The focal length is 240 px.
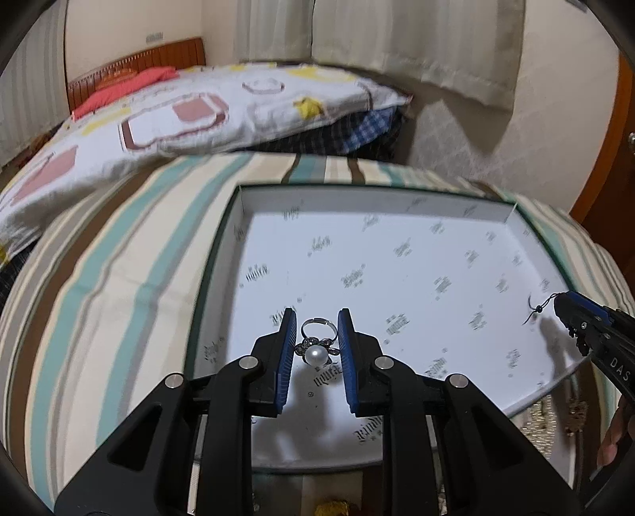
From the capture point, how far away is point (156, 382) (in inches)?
4.57

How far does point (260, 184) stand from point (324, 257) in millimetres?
85

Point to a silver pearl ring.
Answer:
(316, 352)

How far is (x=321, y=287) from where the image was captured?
17.6cm

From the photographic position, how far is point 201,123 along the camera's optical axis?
425 millimetres

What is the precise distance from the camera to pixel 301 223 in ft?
0.72

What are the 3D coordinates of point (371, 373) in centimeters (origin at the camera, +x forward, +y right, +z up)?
(7.4, 1.8, -4.0)

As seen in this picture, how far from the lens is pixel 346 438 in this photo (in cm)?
10.6

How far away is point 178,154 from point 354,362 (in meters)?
0.47

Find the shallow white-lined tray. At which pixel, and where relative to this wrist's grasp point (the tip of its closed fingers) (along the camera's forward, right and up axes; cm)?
(396, 254), offset (7.2, 6.8, 3.6)

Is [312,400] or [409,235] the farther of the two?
[409,235]

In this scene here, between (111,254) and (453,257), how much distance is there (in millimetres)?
336

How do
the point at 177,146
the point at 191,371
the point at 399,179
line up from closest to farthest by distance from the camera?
1. the point at 191,371
2. the point at 399,179
3. the point at 177,146

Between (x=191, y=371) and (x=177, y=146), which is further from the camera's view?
(x=177, y=146)

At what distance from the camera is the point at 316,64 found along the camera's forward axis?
0.86 m

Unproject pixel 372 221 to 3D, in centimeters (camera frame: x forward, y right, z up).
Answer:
(22.9, 5.3, 3.3)

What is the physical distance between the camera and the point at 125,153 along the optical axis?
0.32 m

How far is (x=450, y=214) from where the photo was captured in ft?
0.80

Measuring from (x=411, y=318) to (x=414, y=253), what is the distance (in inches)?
2.60
